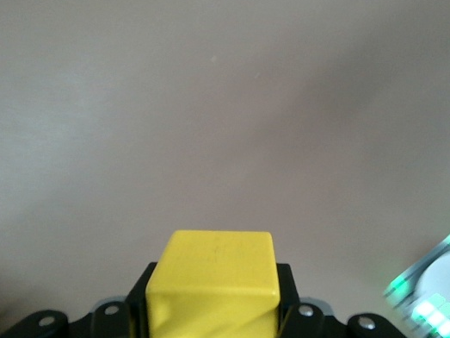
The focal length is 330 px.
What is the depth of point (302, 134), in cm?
52.8
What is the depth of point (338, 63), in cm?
50.9
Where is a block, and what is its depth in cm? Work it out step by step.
Position in the image: (212, 289)
Opposite edges: (146, 298), (279, 298)
Apparent span = 279 - 146 = 133 px
Physical span: about 5.1 cm
Distance from the camera = focal length * physical span / apparent span = 330 * 5.1 / 133 = 12.7 cm
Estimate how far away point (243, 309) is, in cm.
12.8
